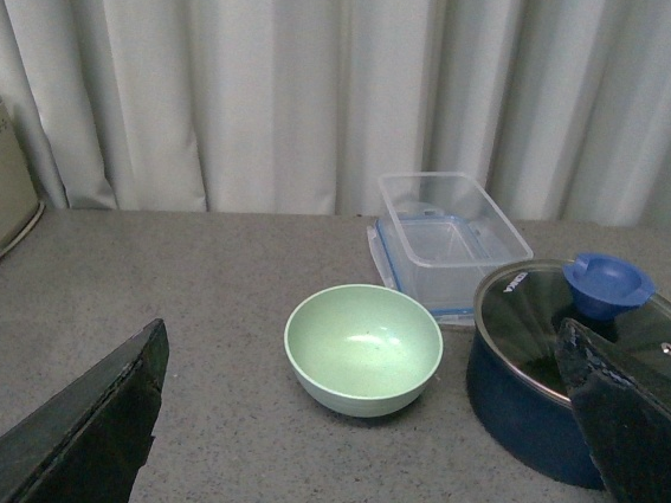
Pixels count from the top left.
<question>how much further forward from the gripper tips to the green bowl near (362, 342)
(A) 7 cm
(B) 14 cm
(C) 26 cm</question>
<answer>(C) 26 cm</answer>
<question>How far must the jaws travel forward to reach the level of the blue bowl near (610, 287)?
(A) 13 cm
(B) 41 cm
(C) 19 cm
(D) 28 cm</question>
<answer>(C) 19 cm</answer>
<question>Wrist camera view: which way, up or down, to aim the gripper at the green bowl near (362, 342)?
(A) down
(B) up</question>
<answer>(A) down</answer>
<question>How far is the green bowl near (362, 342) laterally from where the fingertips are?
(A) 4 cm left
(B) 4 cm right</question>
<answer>(B) 4 cm right</answer>
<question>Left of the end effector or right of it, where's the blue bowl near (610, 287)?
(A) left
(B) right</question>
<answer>(B) right</answer>
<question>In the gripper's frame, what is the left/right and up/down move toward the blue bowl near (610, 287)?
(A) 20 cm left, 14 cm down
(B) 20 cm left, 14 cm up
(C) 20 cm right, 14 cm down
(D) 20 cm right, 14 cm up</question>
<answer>(C) 20 cm right, 14 cm down</answer>
